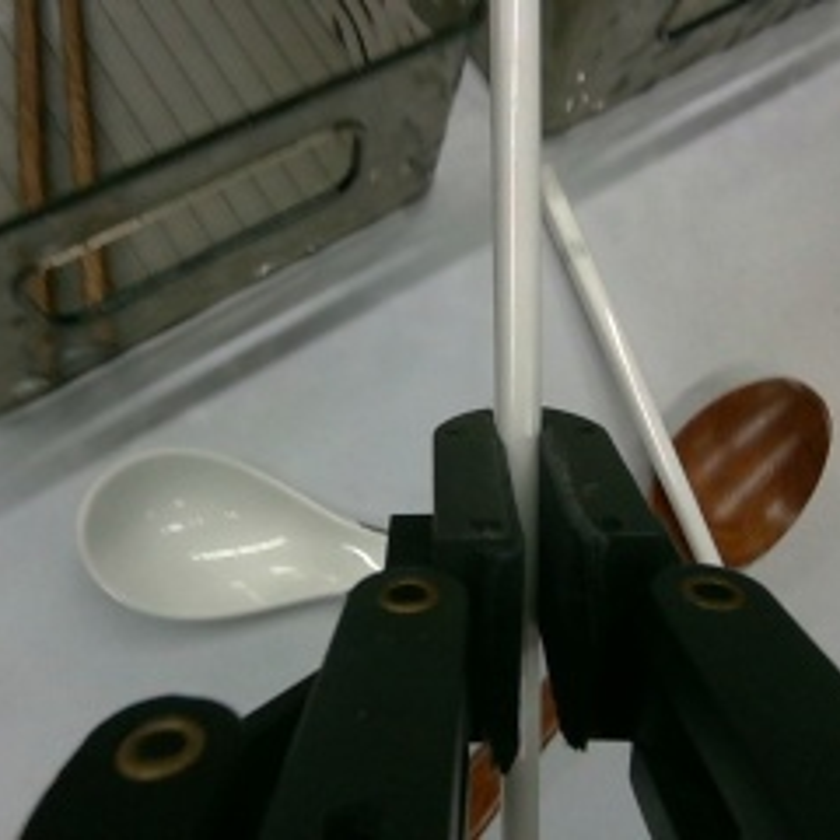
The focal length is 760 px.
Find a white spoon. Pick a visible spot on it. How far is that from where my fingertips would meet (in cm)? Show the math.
Where the fingertips would meet: at (515, 470), depth ≈ 11.4 cm
White spoon: at (211, 544), depth ≈ 20.2 cm
Ahead = object depth - fingertip depth = 20.2 - 11.4 = 8.8 cm
Right of the fingertips ≈ -7.3 cm
Down from the fingertips ≈ 2.5 cm
Straight-line distance = √(ahead² + right² + down²) = √(8.8² + (-7.3)² + 2.5²) = 11.7 cm
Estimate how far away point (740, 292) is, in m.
0.25
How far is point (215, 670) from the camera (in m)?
0.20
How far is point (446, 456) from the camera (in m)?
0.09
